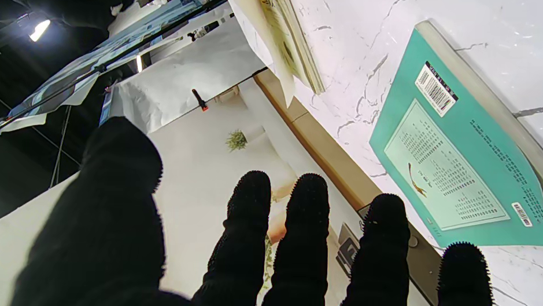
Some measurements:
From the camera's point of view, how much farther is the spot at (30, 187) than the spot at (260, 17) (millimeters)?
2942 millimeters

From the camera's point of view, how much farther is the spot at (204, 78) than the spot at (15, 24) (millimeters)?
1399 millimeters

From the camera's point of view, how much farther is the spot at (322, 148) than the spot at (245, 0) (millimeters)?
341 millimeters

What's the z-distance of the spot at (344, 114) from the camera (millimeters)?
430 millimeters

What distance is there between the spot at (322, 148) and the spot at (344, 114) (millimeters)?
376 millimeters

